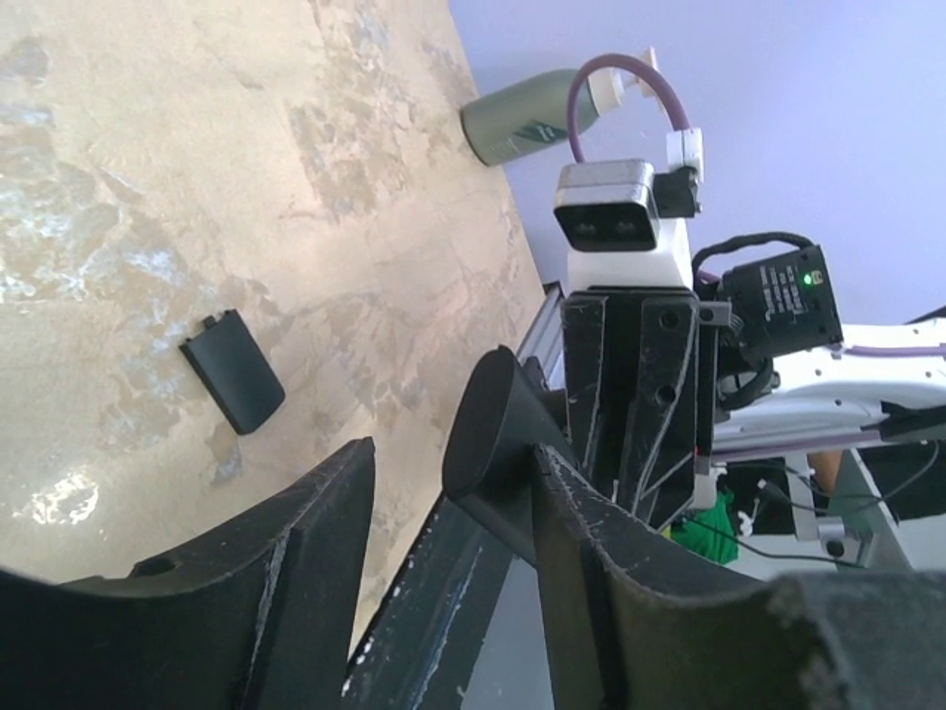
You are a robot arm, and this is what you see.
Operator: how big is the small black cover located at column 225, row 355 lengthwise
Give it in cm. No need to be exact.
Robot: 6 centimeters
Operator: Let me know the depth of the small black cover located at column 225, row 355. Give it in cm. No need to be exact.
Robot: 29 centimeters
